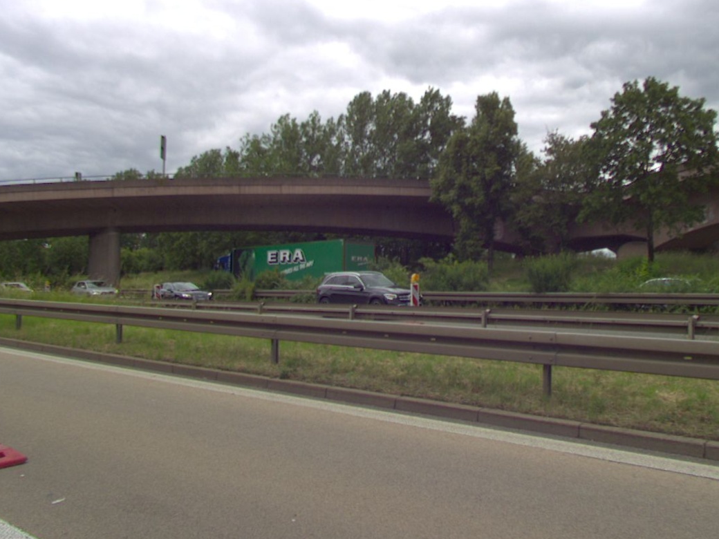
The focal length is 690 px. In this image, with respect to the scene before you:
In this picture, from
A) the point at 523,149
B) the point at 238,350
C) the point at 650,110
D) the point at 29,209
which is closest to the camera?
the point at 238,350

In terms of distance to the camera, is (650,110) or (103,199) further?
(103,199)

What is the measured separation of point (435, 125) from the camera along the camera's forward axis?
7164 cm

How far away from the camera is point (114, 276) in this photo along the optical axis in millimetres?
54171

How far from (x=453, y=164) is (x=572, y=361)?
44.7 meters

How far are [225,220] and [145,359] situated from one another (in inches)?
1772

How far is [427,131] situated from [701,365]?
67994 mm

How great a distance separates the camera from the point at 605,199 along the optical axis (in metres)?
41.2

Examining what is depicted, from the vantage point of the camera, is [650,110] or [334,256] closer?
[650,110]

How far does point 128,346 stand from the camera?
39.1ft

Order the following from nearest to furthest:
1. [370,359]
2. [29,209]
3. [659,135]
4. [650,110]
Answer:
[370,359], [650,110], [659,135], [29,209]

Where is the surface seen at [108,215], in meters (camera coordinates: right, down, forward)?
(-19.51, -4.13, 54.26)

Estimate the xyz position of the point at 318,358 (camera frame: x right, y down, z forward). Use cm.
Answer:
(-58, 123, 991)

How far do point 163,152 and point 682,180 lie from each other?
34987 millimetres

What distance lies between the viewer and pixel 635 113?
125ft

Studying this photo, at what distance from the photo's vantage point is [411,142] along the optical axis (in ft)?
234

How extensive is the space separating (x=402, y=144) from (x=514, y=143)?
24.1 metres

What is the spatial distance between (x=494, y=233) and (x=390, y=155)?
920 inches

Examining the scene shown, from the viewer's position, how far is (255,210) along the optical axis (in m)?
54.9

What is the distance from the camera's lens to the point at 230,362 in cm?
968

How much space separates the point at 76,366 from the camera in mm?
10974

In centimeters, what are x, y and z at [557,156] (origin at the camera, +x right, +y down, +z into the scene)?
(1332, -735, 4583)

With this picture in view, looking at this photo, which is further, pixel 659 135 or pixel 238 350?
pixel 659 135
